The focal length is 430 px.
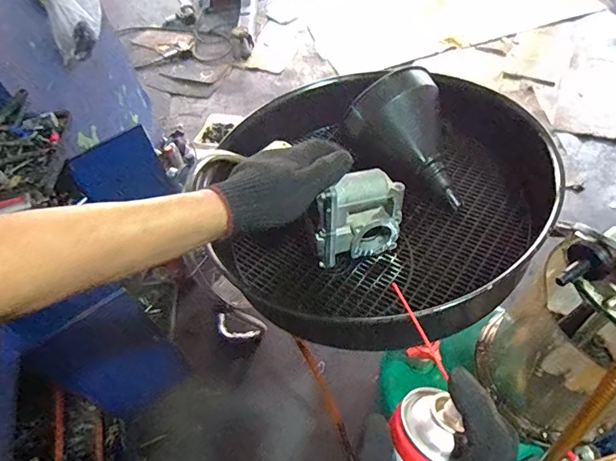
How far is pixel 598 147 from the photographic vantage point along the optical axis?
2293 millimetres

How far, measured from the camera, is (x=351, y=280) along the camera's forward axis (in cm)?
53.0

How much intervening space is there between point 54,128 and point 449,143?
48.39 inches

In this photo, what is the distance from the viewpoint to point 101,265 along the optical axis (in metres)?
0.383

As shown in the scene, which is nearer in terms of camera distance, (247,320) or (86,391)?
(86,391)

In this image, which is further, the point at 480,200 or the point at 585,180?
the point at 585,180

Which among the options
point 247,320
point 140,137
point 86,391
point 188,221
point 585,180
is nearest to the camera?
point 188,221

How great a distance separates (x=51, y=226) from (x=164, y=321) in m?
1.643

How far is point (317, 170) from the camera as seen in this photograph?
0.444 m

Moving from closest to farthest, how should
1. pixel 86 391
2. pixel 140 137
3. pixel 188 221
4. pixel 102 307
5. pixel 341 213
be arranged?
pixel 188 221 → pixel 341 213 → pixel 102 307 → pixel 86 391 → pixel 140 137

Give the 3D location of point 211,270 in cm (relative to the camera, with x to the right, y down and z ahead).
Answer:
(-36.0, 15.1, 163.6)

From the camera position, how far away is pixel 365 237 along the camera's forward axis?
0.547 metres

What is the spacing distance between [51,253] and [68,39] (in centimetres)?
170.4

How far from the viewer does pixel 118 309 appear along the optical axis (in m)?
1.100

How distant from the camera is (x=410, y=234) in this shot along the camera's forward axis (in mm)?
559

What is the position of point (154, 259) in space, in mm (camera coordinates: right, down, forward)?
(-143, 27, 410)

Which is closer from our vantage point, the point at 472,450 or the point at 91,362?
the point at 472,450

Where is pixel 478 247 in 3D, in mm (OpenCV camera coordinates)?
(210, 21, 525)

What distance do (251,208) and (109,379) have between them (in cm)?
108.6

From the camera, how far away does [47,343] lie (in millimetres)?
1022

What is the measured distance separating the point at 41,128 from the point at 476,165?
130.0cm

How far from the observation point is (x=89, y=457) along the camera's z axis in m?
1.277

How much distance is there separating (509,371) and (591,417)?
0.254 metres
